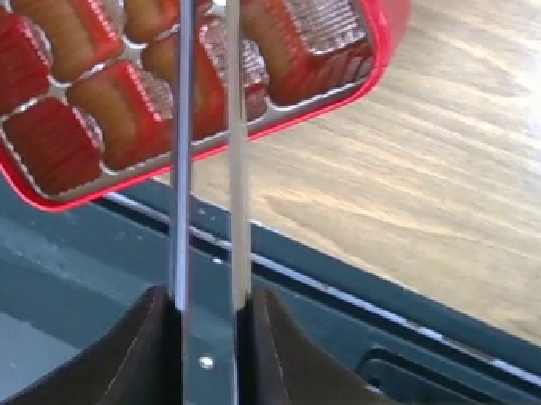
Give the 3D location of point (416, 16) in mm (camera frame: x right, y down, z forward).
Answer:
(57, -74, 252)

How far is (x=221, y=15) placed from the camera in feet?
0.82

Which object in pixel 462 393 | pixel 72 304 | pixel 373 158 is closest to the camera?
pixel 373 158

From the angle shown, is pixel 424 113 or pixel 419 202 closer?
pixel 424 113

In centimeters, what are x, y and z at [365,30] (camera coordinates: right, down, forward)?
(3.1, -5.6, 20.6)

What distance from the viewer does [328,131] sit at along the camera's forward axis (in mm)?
288

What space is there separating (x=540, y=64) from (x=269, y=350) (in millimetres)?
195

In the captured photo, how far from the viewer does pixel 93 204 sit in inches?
14.08

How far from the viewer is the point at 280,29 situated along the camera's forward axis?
0.26 metres

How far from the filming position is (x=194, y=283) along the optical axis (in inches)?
14.23

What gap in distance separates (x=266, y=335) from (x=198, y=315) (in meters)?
0.27

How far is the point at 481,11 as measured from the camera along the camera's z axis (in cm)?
24.4

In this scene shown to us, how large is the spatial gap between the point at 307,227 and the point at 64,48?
14.3 cm

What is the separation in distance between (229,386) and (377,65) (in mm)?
251

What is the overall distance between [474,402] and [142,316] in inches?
10.50

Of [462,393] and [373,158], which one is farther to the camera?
[462,393]

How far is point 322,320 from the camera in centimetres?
34.5

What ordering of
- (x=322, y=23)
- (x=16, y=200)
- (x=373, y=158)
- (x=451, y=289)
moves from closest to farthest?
(x=322, y=23) → (x=373, y=158) → (x=451, y=289) → (x=16, y=200)

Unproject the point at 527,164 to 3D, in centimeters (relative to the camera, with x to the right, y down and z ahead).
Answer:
(10.7, -1.6, 26.7)

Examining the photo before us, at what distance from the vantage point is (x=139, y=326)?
0.370 feet

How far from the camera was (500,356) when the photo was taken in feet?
1.07

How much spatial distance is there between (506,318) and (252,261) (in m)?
0.13

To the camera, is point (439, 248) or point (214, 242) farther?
point (214, 242)
